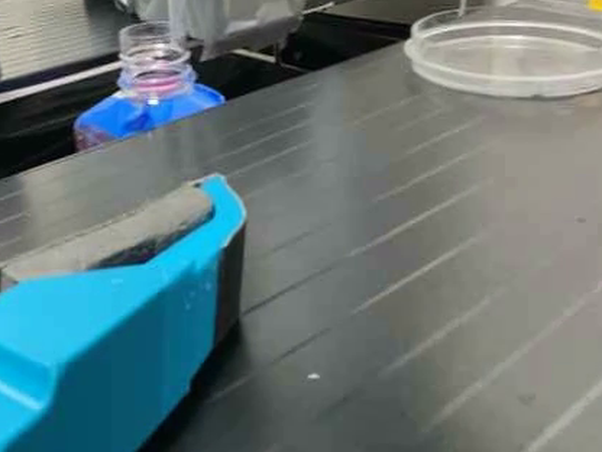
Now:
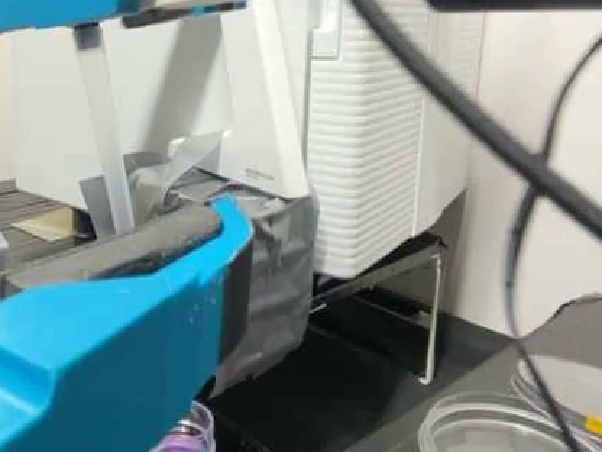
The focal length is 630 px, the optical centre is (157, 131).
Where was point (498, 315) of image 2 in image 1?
hidden
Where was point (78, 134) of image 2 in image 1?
out of view
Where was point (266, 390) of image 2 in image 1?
hidden
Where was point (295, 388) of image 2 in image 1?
hidden
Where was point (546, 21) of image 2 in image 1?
out of view
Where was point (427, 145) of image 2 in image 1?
out of view
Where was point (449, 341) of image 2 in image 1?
hidden
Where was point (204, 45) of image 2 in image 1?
out of view
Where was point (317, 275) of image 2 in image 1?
out of view
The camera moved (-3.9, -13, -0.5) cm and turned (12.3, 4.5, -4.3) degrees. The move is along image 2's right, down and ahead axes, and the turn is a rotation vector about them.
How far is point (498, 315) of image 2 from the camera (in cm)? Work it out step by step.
Same point in image 1: hidden, so can't triangulate
Depth ≈ 71.0 cm
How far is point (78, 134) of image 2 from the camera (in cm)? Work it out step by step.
Same point in image 1: out of view, so can't triangulate
Depth ≈ 62.1 cm
